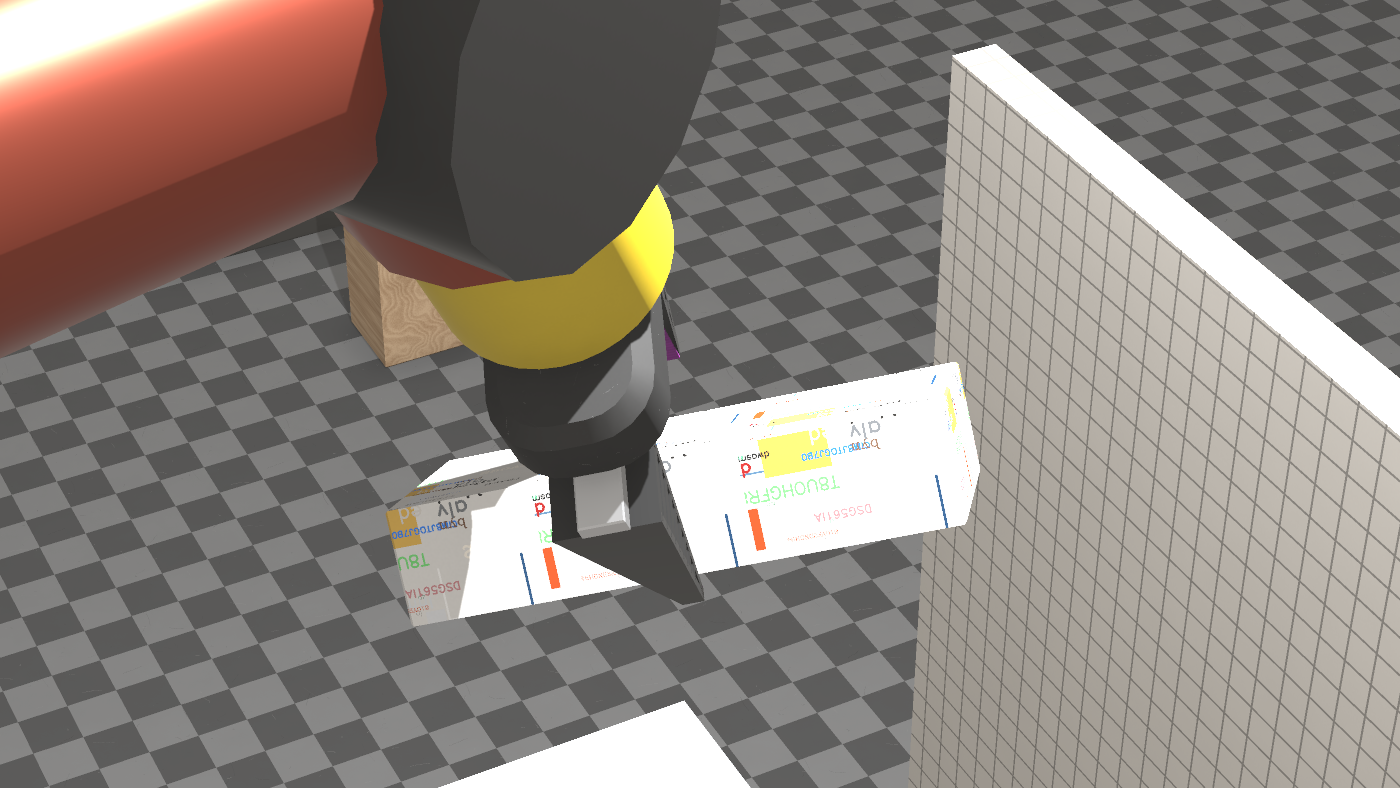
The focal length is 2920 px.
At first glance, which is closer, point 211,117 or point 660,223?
point 211,117

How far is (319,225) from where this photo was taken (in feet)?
9.491

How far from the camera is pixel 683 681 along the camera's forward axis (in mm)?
2371

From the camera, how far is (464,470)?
915mm

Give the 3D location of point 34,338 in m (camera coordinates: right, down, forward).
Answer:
(-0.126, -0.010, 0.550)

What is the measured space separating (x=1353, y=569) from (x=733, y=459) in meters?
0.264

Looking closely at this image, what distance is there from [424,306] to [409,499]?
71.93 inches

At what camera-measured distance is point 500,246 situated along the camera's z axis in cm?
61.9

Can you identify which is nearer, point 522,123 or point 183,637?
point 522,123

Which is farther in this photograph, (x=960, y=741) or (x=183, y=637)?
(x=183, y=637)

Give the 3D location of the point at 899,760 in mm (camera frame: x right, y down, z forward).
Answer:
(157, 289, 2297)

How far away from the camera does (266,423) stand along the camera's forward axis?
2.649m

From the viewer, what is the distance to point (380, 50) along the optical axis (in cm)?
59.2

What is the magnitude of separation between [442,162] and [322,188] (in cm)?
2.5

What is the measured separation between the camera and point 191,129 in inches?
21.67

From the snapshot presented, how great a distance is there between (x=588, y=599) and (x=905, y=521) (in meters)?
1.622

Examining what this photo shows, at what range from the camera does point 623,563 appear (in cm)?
79.9
